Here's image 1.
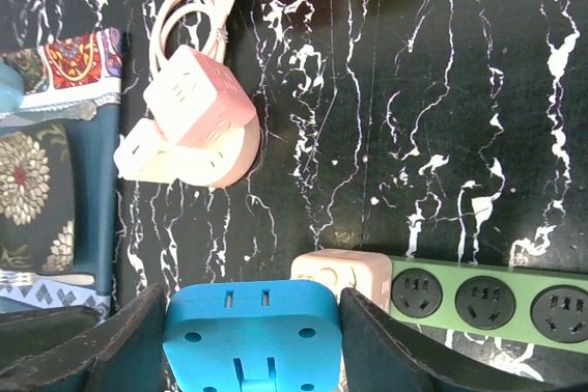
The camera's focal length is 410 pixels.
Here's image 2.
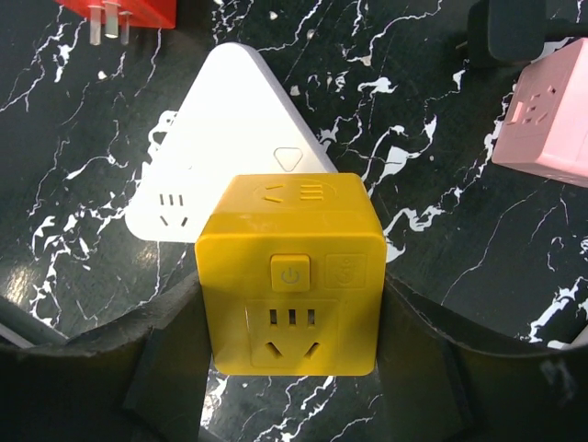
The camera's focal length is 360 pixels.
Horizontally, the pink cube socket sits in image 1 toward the left.
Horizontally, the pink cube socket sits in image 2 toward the right.
